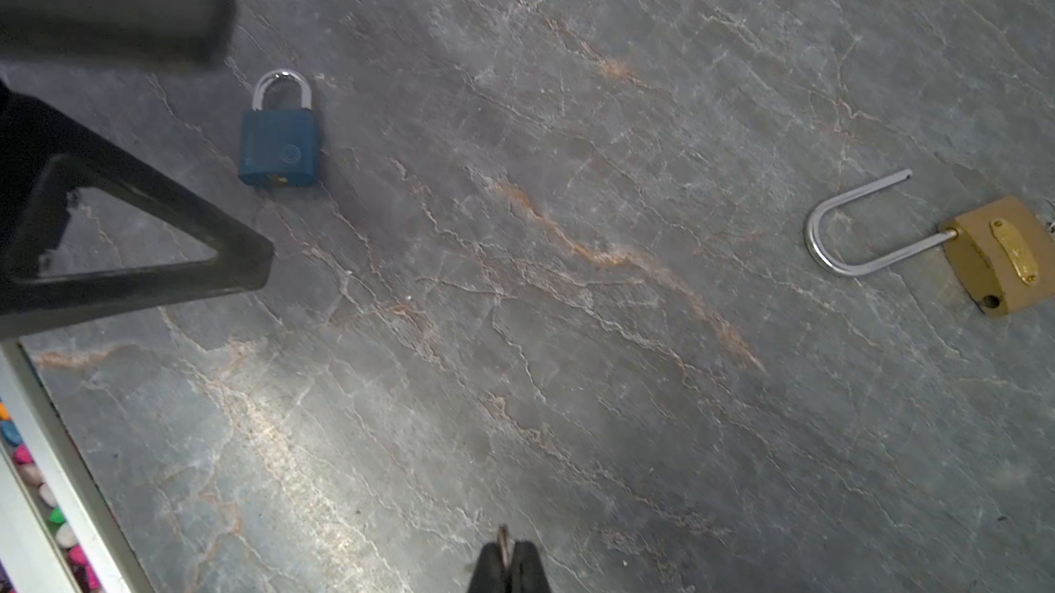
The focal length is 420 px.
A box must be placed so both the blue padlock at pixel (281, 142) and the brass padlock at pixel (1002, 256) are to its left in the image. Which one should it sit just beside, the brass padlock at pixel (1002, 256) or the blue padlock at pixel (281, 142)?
the brass padlock

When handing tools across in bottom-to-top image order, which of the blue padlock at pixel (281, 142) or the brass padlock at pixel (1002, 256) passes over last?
the blue padlock

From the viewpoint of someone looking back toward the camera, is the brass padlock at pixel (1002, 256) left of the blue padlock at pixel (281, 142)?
yes

